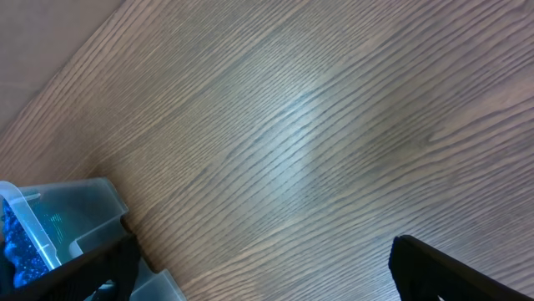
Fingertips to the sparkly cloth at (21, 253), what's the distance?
35 centimeters
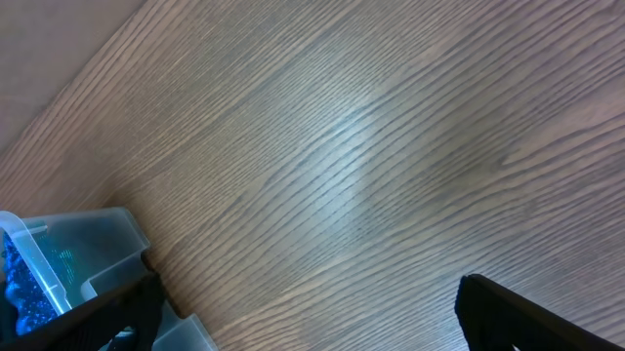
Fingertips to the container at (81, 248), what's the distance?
34 centimeters
